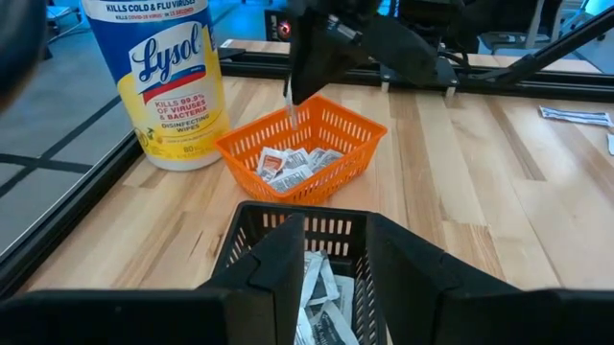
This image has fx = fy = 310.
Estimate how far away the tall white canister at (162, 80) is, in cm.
31.0
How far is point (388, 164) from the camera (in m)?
0.386
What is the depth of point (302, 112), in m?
0.393
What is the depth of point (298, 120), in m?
0.392
